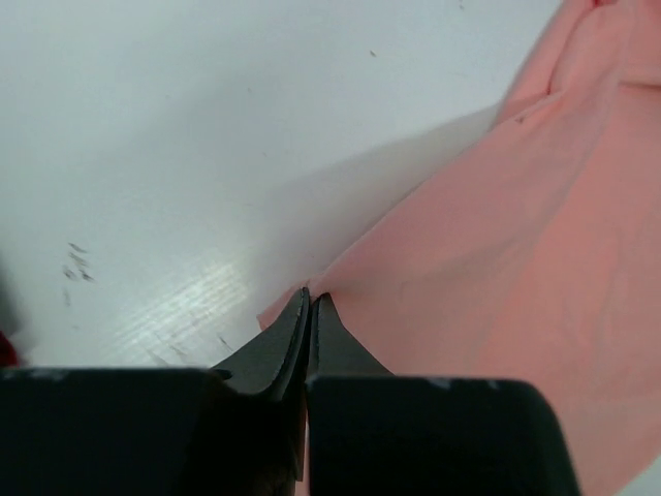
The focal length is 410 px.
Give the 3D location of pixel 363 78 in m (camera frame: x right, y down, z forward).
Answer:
(0.024, -0.121, 0.283)

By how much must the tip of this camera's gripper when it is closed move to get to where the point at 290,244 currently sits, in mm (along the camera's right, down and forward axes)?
(-20, -22, 121)

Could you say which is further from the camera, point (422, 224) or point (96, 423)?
point (422, 224)

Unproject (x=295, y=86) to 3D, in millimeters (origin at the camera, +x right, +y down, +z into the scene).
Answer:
(-23, -112, 275)

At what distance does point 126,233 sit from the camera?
0.255 meters

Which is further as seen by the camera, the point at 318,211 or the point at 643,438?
the point at 643,438

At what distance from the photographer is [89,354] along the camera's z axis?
9.80 inches

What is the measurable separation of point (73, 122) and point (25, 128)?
0.028 metres

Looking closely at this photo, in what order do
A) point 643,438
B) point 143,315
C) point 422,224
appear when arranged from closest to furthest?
point 143,315 → point 422,224 → point 643,438

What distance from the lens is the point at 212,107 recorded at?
0.266m

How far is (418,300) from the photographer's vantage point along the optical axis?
28.1 cm

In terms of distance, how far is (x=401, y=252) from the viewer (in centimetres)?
27.5

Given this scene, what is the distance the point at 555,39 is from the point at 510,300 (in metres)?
0.201

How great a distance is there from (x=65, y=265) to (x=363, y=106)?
22.0cm

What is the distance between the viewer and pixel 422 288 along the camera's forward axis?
0.281 meters

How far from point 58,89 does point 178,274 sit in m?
0.139

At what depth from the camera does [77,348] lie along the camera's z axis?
248 millimetres

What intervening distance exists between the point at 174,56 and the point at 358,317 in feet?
0.698

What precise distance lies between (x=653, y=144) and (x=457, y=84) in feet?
0.537

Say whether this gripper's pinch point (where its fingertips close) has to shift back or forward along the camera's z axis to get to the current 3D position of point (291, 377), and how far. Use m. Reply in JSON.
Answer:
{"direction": "back", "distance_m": 0.078}

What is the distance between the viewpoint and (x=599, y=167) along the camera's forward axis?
11.92 inches

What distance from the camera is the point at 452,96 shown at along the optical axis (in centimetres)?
29.3

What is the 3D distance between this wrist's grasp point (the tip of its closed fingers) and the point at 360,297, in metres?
0.131

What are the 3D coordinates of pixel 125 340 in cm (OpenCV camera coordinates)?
(-12.8, 5.6, 25.2)

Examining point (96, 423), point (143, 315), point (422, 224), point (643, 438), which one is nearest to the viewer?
point (96, 423)

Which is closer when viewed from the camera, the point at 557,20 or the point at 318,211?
the point at 318,211

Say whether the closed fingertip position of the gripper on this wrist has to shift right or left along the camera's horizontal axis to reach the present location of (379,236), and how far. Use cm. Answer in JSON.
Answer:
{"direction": "right", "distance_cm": 4.0}
